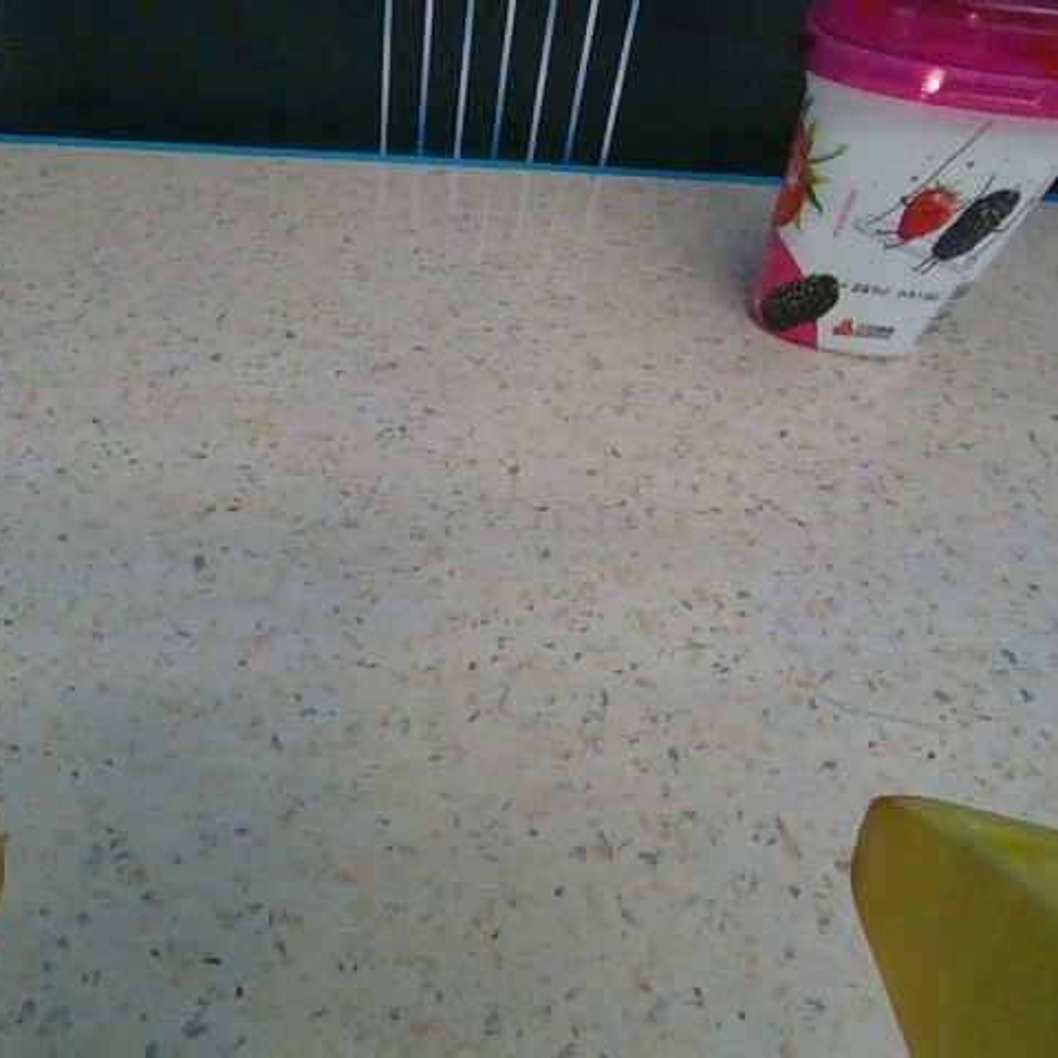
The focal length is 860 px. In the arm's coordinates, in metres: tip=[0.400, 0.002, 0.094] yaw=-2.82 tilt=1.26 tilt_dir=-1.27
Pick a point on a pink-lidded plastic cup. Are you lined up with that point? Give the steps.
Pink-lidded plastic cup: at (946, 111)
Going straight down, the gripper lands at: (387, 1047)
Error right in the picture: about 0.144 m
Error up in the picture: about 0.209 m
Picture right, in the arm's axes = (cos(yaw), sin(yaw)) = (cos(-2.82), sin(-2.82)) = (-0.949, -0.316)
Picture up, in the arm's axes = (-sin(yaw), cos(yaw)) = (0.316, -0.949)
Move = error right * picture right + error up * picture up = 0.144 * (-0.949, -0.316) + 0.209 * (0.316, -0.949) = (-0.071, -0.244) m
Goal = tip + move = (0.400, 0.002) + (-0.071, -0.244) = (0.329, -0.242) m
Distance to move = sqrt((-0.071)^2 + (-0.244)^2) = 0.254 m
Lined up (within 0.02 m)? 0.254 >= 0.02, so no
